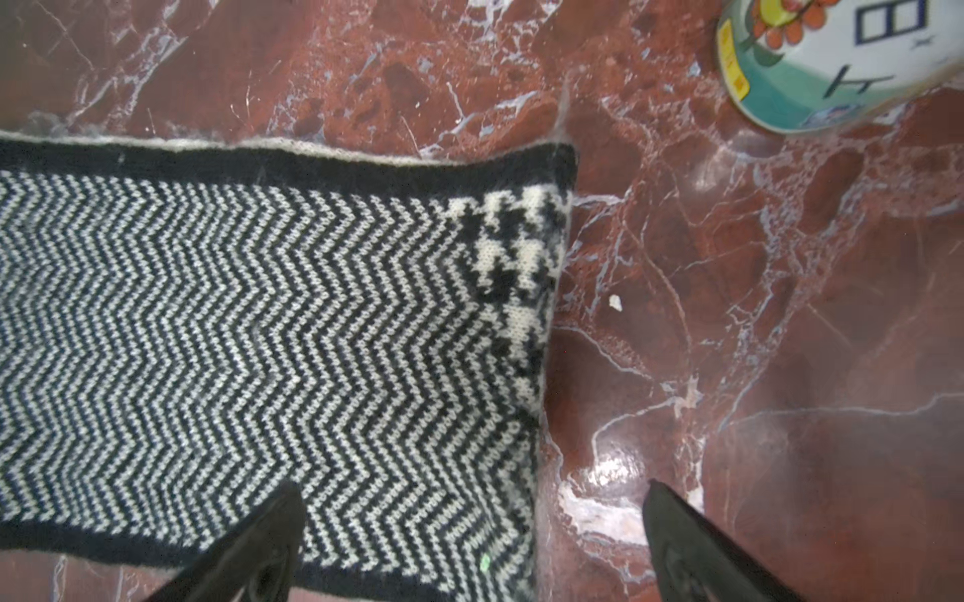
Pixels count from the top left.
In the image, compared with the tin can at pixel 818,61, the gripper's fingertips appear lower.
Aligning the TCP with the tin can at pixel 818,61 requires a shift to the right.
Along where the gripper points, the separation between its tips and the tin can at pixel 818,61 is 8.1 centimetres.
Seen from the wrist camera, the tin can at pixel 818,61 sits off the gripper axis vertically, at 10.6 centimetres up.
